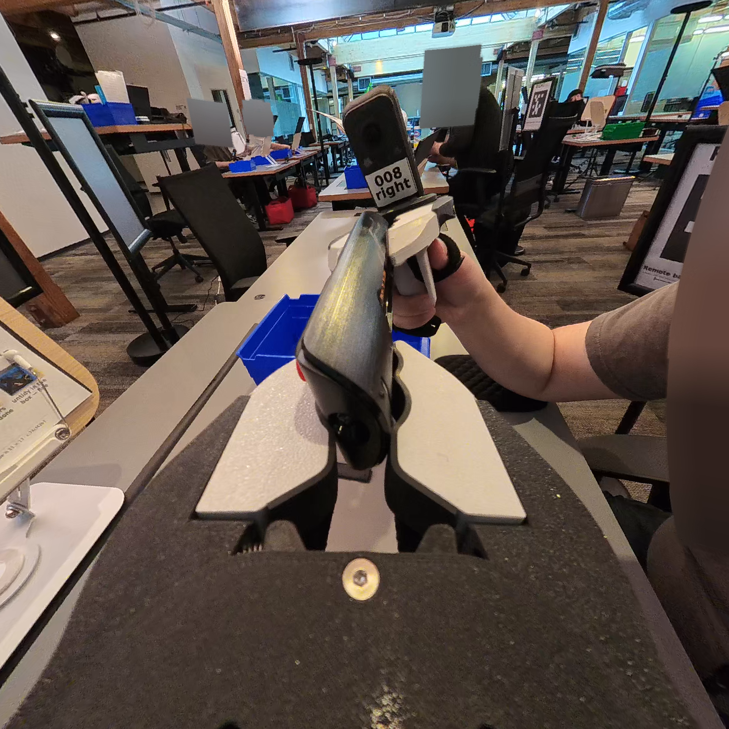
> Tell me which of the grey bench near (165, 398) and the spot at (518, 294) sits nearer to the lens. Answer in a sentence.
Comparing the grey bench near (165, 398) and the spot at (518, 294), the smaller distance from the camera belongs to the grey bench near (165, 398).
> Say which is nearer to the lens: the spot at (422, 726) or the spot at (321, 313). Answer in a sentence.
The spot at (422, 726) and the spot at (321, 313) differ in depth, and the closer of them is the spot at (422, 726).
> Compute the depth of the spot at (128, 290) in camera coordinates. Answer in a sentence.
From where the picture was taken, the spot at (128, 290) is about 174.5 cm away.
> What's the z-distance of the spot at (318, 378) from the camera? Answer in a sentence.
The image puts the spot at (318, 378) at a depth of 7.2 cm.
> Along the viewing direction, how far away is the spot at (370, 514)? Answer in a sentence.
The distance between the camera and the spot at (370, 514) comes out to 36.1 cm.
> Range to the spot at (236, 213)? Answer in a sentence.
From the viewpoint of this photo, the spot at (236, 213) is 147.3 cm away.
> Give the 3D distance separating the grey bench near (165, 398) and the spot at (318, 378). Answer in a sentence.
The vector from the grey bench near (165, 398) to the spot at (318, 378) has a length of 59.5 cm.
